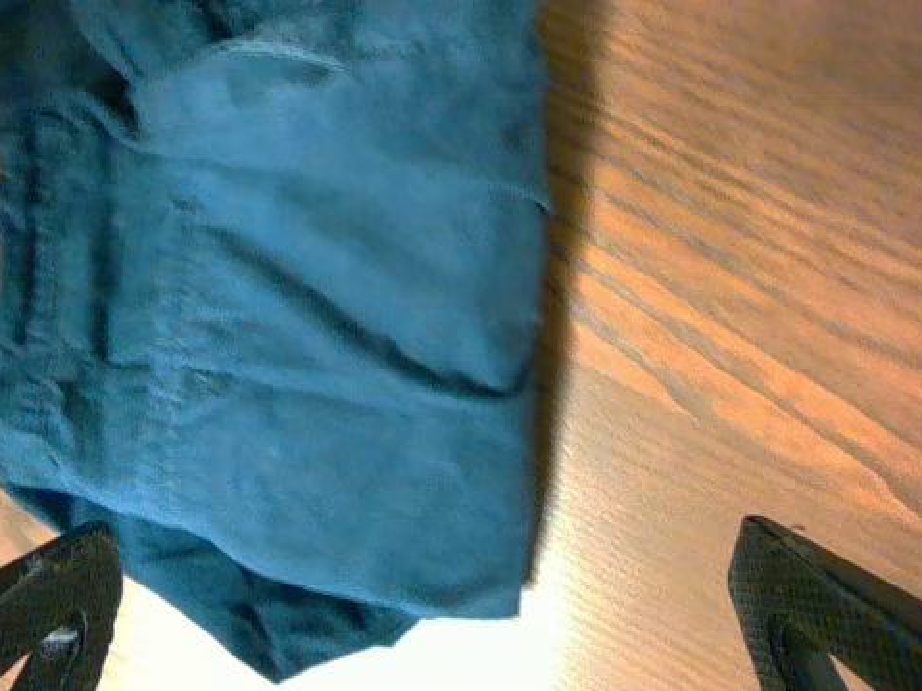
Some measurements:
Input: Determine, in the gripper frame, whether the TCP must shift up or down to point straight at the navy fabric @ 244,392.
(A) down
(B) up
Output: (A) down
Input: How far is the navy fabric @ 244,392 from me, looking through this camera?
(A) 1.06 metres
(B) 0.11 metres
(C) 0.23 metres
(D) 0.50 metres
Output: (C) 0.23 metres
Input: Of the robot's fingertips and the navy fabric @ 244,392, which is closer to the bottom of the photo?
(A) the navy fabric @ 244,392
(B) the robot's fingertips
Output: (B) the robot's fingertips
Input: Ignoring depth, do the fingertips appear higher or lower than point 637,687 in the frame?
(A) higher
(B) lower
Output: (A) higher
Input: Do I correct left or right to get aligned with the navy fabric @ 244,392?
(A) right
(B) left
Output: (B) left
